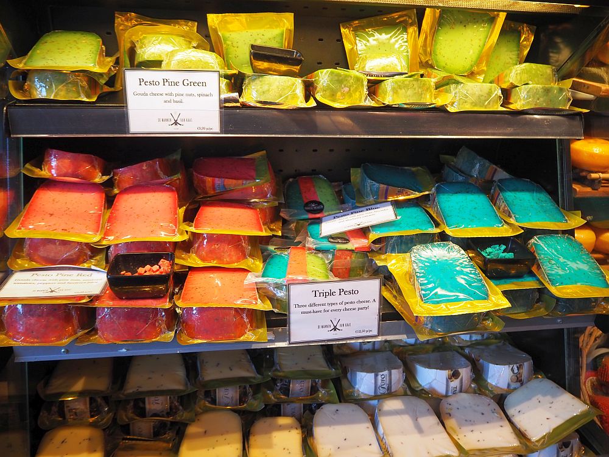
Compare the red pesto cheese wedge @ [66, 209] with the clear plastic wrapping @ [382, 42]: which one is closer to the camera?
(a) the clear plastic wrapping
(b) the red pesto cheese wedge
b
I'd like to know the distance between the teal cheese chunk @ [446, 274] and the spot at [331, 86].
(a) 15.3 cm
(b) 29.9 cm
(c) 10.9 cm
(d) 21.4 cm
b
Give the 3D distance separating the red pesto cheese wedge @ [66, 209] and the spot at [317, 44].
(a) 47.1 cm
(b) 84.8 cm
a
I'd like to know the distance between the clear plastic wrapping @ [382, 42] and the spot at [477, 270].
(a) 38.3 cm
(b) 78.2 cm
a
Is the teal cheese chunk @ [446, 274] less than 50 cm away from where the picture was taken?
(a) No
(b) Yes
a
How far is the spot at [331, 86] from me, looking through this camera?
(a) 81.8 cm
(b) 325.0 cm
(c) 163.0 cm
a
